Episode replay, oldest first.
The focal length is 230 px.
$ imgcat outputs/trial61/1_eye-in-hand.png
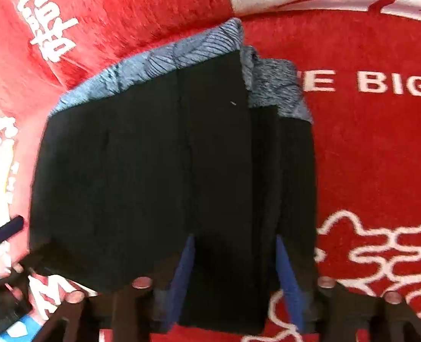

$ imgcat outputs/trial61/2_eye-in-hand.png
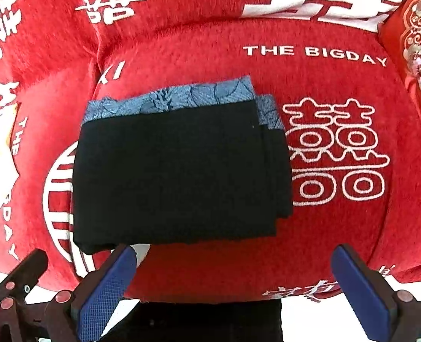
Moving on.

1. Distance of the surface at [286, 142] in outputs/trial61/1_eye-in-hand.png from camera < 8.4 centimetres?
no
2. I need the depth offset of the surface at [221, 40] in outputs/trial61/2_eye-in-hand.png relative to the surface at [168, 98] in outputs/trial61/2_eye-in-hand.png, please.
11.8 centimetres
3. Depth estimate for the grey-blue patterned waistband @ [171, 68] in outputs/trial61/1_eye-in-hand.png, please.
14.7 centimetres
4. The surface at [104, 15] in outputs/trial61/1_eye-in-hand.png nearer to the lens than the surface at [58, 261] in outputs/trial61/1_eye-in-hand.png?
no
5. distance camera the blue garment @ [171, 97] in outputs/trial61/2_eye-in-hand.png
28.3 centimetres
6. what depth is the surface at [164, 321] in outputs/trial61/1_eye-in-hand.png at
6.4 centimetres
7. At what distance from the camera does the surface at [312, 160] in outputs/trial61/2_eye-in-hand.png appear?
30.5 centimetres
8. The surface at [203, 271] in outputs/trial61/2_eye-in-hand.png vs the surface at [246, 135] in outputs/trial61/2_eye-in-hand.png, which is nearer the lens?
the surface at [246, 135] in outputs/trial61/2_eye-in-hand.png
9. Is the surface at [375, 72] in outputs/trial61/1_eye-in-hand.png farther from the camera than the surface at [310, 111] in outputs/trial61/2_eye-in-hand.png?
no
